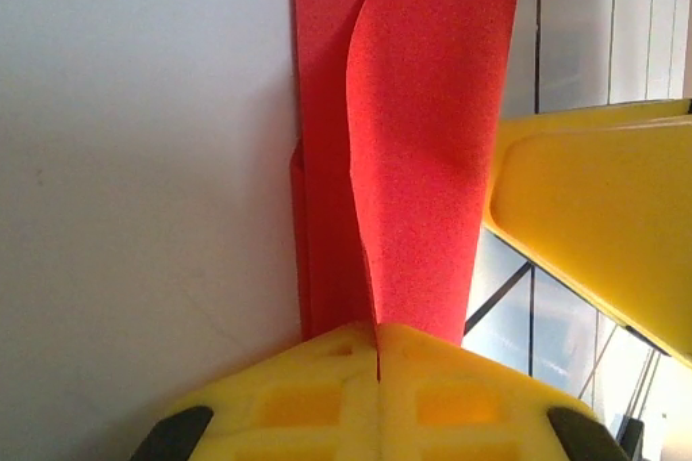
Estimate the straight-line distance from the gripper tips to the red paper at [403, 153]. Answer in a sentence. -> Measured at the fingertips, my distance to the red paper at [403, 153] is 0.04 meters.
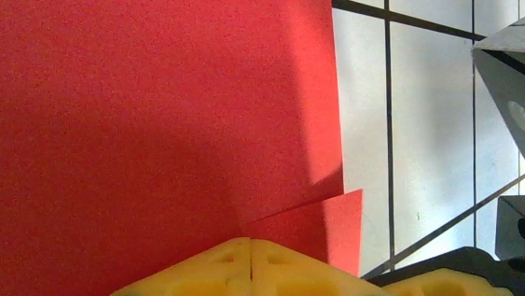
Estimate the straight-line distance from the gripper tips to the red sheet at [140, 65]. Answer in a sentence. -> Measured at the fingertips, my distance to the red sheet at [140, 65] is 0.05 meters.
